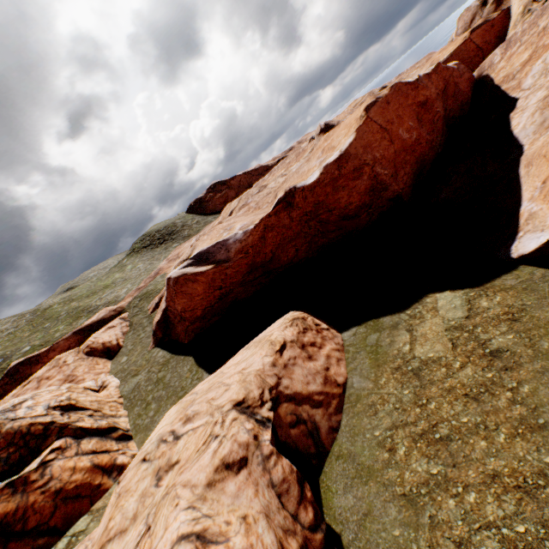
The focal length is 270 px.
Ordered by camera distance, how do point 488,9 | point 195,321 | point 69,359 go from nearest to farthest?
point 195,321 → point 69,359 → point 488,9

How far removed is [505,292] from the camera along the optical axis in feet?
43.1

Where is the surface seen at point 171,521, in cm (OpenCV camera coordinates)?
(-290, 700, 776)

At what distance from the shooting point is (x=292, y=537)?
7.63 m

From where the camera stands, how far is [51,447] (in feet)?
46.2

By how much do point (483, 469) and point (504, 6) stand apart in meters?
67.5

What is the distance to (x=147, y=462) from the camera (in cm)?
1083

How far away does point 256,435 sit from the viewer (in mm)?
9906

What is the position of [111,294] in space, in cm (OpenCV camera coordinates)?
(-2500, 310, 4222)

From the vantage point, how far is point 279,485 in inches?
345

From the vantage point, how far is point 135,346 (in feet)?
86.4

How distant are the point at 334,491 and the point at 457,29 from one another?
7533 cm

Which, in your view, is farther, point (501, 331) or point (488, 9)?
point (488, 9)

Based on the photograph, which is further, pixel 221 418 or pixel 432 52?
pixel 432 52

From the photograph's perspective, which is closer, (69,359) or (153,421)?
(153,421)

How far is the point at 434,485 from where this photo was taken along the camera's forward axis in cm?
859

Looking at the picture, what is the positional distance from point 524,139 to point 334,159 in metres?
12.4

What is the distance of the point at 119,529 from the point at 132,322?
80.0 feet

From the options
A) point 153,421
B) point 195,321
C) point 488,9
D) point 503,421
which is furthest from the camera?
point 488,9

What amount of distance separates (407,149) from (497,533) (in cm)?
2349

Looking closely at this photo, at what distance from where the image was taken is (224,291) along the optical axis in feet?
73.0

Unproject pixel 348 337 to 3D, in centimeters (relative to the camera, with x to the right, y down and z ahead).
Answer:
(415, 353, 1536)

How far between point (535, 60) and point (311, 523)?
36643mm
